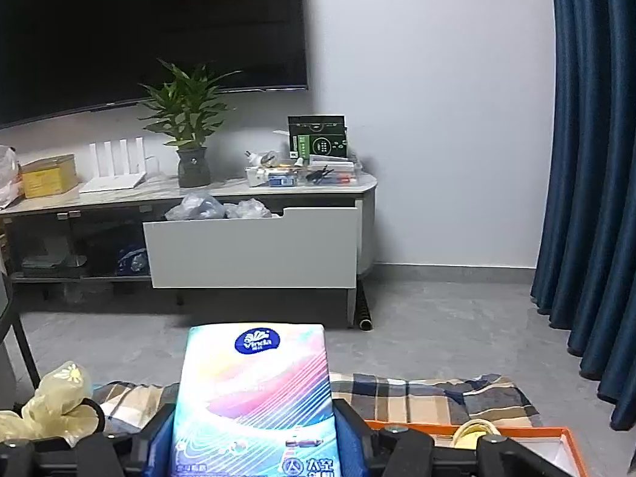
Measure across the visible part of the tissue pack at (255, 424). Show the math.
Real span: about 4.5 cm
Edges: (174, 424), (334, 424)
Apparent span = 334 - 174 = 160 px
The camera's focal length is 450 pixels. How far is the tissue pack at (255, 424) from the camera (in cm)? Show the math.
Distance from the camera = focal length * real span / apparent span = 450 * 4.5 / 160 = 12.7 cm
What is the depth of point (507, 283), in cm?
166.1
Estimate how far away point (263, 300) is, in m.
1.658
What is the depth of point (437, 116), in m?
1.437
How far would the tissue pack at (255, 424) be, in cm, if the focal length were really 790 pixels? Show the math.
Distance from the camera = focal length * real span / apparent span = 790 * 4.5 / 160 = 22.2 cm
